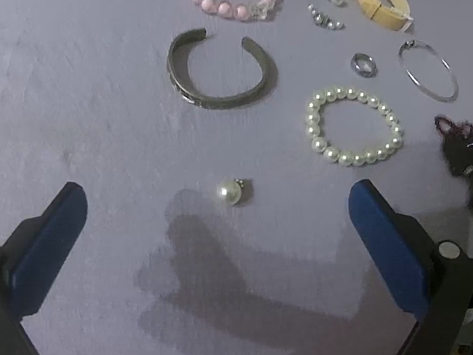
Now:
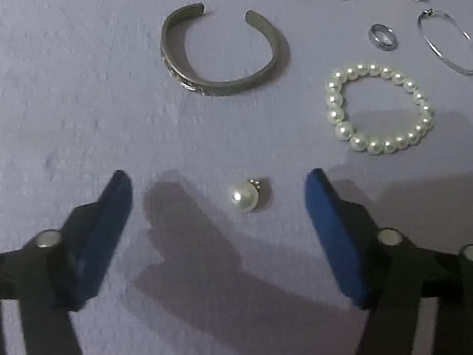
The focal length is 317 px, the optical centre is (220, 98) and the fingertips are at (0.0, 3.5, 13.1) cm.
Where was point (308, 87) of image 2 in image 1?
[290, 105]
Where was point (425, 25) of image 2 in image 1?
[406, 55]
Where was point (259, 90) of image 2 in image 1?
[249, 106]
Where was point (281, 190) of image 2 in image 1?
[261, 190]
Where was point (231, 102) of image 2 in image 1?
[224, 115]
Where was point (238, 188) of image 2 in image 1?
[225, 186]
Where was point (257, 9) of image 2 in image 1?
[253, 35]
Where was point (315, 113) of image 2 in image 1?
[295, 129]
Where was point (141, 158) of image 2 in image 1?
[146, 156]
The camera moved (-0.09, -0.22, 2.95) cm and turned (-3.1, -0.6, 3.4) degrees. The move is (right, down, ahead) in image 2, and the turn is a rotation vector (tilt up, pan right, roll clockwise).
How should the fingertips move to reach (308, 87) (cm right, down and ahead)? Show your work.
Match in image 1: (290, 105)
Lens distortion: small
Corrected for the turn = (290, 105) rotated by (3.1, 0.6, -3.4) degrees = (293, 84)
Disparity in x = 293 - 308 = -15 px
Pixels from centre = 293 - 220 = 73 px
Depth = (focal length · move right - pixels from centre · move ahead) / disparity = (317 · (-0.09) - 73 · 2.95) / (-15) = (-28.53 - 215.35) / (-15) = -243.88 / (-15) = 16.3 cm
Right of the camera ≈ 4.7 cm
Down from the camera ≈ -0.6 cm
From the fingertips = (right, down, depth) - fingertips = (4.7, -0.6, 16.3) - (0.0, 3.5, 13.1) = (4.7, -4.1, 3.2) cm
Would the fingertips close on that exact spot? no
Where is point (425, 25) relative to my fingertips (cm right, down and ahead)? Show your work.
Match in image 1: (406, 55)
Lens distortion: too large to triangulate
Depth by eye ≈ 22.2 cm
Right of the camera ≈ 17.4 cm
Down from the camera ≈ -6.1 cm
From the fingertips = (right, down, depth) - fingertips = (17.4, -6.1, 22.2) - (0.0, 3.5, 13.1) = (17.4, -9.6, 9.1) cm
Would the fingertips close on that exact spot? no
